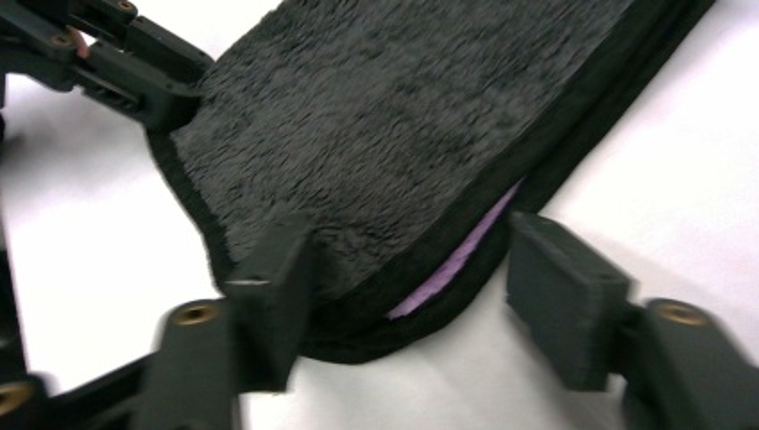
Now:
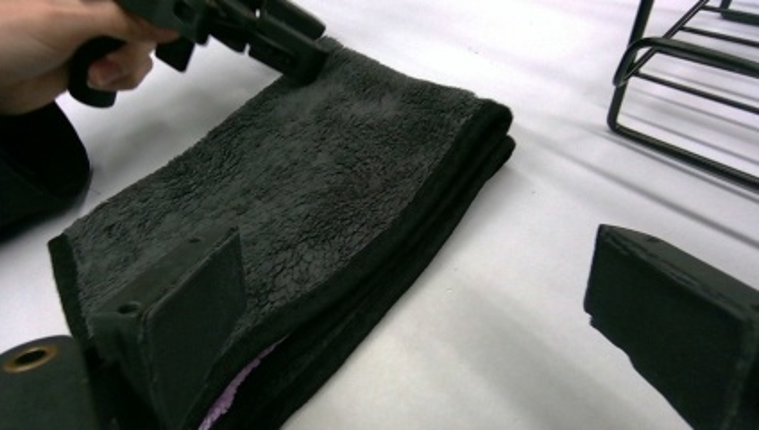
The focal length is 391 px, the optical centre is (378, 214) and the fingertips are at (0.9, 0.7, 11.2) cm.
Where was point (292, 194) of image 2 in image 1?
[447, 30]
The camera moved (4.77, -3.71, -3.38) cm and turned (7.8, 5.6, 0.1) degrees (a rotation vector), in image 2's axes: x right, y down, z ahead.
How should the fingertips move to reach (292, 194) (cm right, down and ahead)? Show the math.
Same point in image 1: (447, 30)
Lens distortion: small
Without the rotation = (447, 30) rotated by (-7.8, -5.6, -0.1) degrees = (405, 93)
Shift in x = 405 - 292 = 113 px
Pixels from centre = 405 - 378 = 27 px
Depth = (focal length · move right - pixels from centre · move ahead) / shift = (391 · 4.77 - 27 · (-3.38)) / 113 = (1865.07 - (-91.26)) / 113 = 1956.33 / 113 = 17.3 cm
Right of the camera = (x - centre x) · depth / focal length = (292 - 378) · 17.3 / 391 = -3.8 cm
Down from the camera = (y - centre y) · depth / focal length = (194 - 214) · 17.3 / 391 = -0.9 cm
From the fingertips = (right, down, depth) - fingertips = (-3.8, -0.9, 17.3) - (0.9, 0.7, 11.2) = (-4.7, -1.6, 6.1) cm
Would the fingertips close on that exact spot? no
